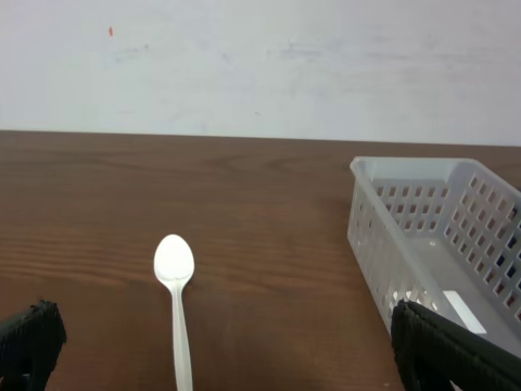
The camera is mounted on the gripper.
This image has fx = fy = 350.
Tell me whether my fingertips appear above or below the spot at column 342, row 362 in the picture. Above.
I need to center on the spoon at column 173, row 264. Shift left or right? Left.
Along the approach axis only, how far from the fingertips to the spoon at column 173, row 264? 7.8 inches.
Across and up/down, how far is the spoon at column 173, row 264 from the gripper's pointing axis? 1.8 inches left, then 5.2 inches down.
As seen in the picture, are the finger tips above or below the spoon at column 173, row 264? Below.
